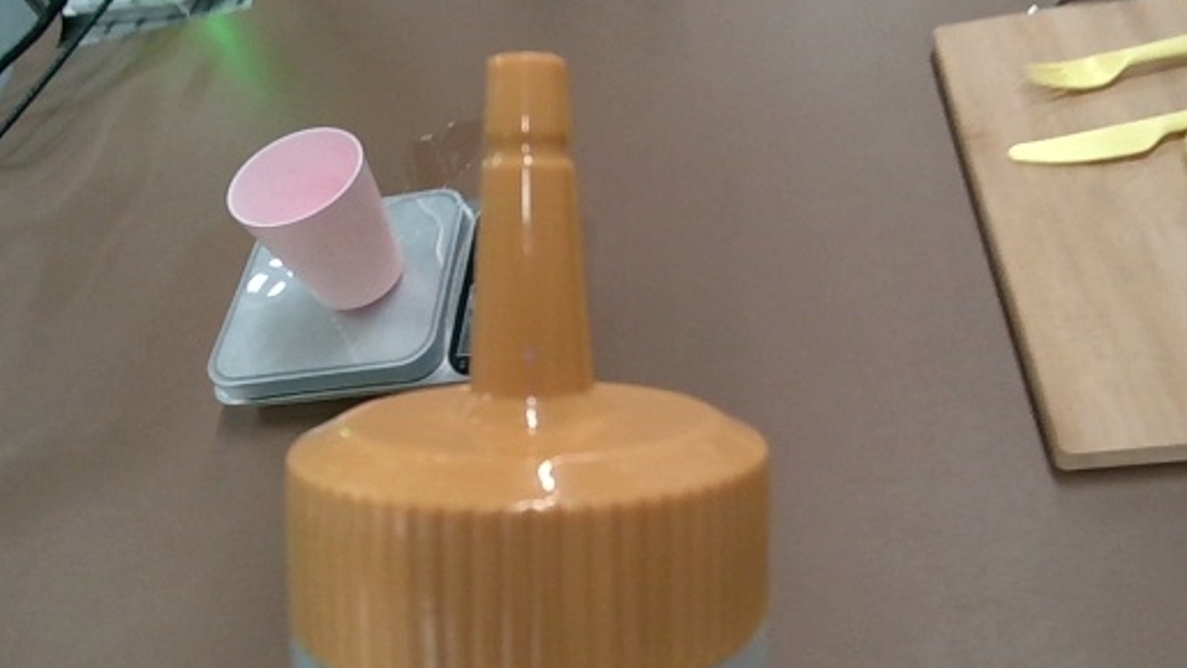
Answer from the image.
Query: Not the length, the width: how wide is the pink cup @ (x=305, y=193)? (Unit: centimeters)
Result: 6.5
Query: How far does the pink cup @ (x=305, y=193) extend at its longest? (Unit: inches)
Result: 4.0
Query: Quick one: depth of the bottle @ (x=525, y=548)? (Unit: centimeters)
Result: 7.5
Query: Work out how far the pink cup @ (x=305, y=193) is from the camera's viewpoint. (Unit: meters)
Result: 0.500
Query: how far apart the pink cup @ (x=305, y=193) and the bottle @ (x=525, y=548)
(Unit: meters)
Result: 0.471
